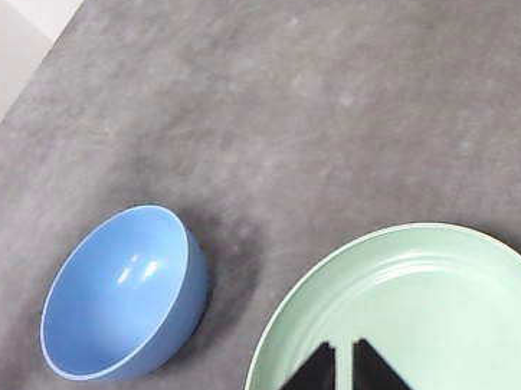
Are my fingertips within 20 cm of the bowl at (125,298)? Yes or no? No
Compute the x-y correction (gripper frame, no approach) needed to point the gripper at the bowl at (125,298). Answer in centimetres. It's 17.3 cm left and 18.6 cm down.
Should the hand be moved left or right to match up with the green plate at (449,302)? That's right.
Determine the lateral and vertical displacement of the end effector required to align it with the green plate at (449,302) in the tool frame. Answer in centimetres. Go 6.5 cm right and 12.3 cm down.
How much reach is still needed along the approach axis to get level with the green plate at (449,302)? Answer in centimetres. 23.9 cm more.
